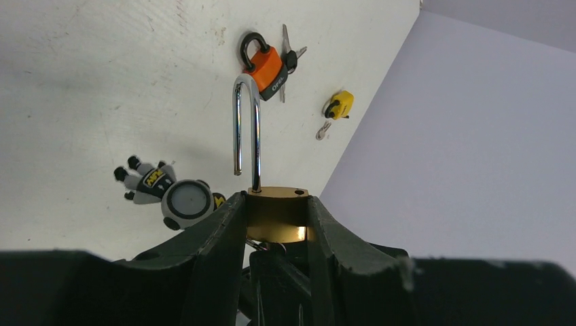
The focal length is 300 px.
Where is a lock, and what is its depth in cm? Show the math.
Location: (267, 69)
Opposite edges: (248, 73), (278, 53)
Size in pixels = √((278 − 248)² + (73 − 53)²) = 36 px
Physical size ≈ 3.9 cm
Distance = focal length × physical size / size in pixels = 300 × 3.9 / 36 = 32.5 cm
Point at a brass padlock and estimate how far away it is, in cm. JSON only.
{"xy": [276, 204], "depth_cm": 14.0}
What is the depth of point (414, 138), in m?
0.775
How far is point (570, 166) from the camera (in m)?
0.651
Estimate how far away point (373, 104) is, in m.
0.819
